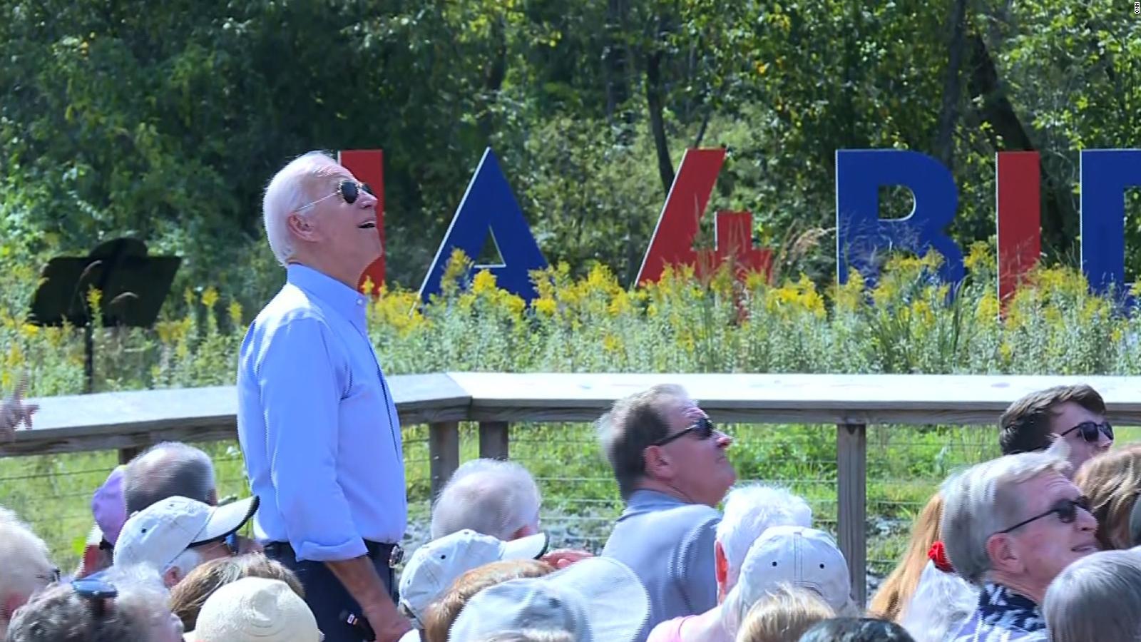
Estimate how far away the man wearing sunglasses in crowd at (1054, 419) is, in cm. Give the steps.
Edges: (998, 427), (1112, 427)
Real size ≈ 25.7 cm
Apparent size = 1112 − 998 = 114 px
Focal length ≈ 3350 px
Depth = focal length × real size ÷ apparent size = 3350 × 25.7 ÷ 114 = 755.2 cm
